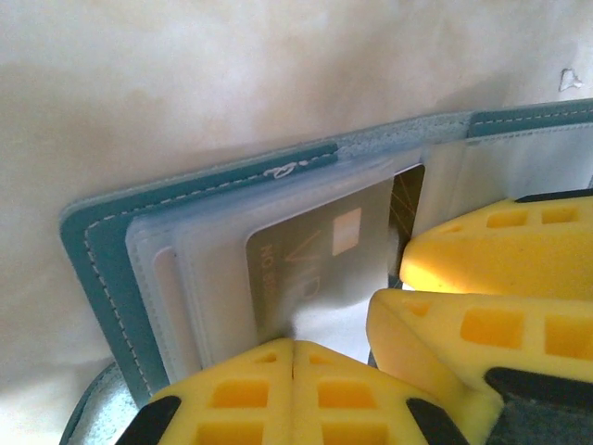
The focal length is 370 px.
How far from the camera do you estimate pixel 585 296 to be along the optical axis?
0.09 meters

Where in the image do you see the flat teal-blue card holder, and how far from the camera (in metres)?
(97,268), 0.067 metres

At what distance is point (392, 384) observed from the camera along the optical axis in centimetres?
6.9

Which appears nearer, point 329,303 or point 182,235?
point 182,235

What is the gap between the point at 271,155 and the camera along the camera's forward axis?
7.9 centimetres

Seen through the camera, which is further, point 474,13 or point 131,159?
point 474,13

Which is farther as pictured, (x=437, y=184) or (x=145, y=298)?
(x=437, y=184)

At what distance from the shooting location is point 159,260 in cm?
6.8

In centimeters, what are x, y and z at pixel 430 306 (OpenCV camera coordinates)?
(3.0, 1.7, 7.7)

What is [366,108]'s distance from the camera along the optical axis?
0.09 m

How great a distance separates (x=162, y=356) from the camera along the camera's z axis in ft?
0.26

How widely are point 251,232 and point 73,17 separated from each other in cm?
4.5

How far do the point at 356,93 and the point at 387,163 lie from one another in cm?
1.8

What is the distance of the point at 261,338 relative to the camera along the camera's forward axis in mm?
88

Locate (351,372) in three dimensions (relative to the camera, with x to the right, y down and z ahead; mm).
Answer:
(12, 30, 74)

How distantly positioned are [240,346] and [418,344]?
0.04m

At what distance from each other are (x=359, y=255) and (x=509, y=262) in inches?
1.55

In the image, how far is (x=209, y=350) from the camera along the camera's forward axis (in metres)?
0.08
